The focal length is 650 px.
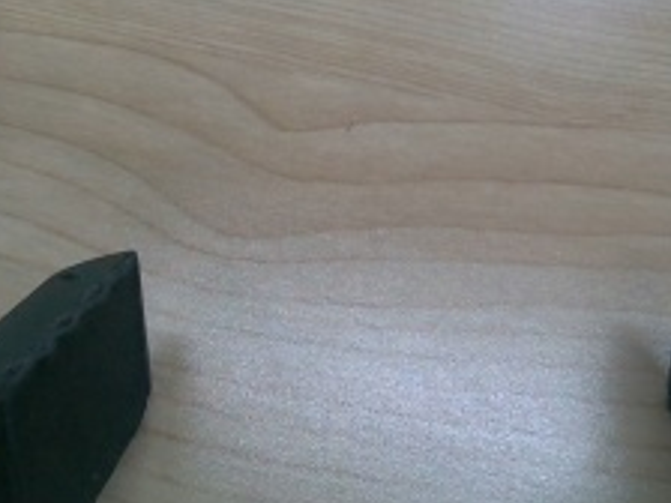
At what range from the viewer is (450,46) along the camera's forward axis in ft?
0.449

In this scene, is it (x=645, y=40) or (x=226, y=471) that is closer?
(x=226, y=471)

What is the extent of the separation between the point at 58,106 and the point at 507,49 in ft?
0.306

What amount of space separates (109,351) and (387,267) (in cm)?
5.1

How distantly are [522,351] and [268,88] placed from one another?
7.2 centimetres

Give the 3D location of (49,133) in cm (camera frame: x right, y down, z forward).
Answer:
(-5.6, -2.3, 12.9)

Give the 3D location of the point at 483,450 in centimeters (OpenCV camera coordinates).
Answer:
(2.3, 3.1, 10.0)

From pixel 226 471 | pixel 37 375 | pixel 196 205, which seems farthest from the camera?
pixel 196 205

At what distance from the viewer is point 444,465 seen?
0.099 metres

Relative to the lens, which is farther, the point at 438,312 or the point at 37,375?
the point at 438,312

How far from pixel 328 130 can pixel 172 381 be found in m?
0.056

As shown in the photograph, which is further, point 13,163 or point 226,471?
point 13,163

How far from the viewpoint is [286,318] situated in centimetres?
11.0

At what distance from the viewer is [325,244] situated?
116mm

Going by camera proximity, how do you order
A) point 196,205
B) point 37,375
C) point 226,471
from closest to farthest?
1. point 37,375
2. point 226,471
3. point 196,205

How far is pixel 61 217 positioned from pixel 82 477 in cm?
6.1

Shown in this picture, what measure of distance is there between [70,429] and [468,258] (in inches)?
2.78

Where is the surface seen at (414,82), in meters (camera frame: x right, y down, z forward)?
(0.016, -0.035, 0.133)

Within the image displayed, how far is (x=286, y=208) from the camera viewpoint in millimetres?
120

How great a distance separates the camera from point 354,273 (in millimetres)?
114

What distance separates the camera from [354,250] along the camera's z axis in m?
0.116

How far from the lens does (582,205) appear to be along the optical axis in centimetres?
11.9

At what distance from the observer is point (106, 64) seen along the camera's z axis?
0.137 metres
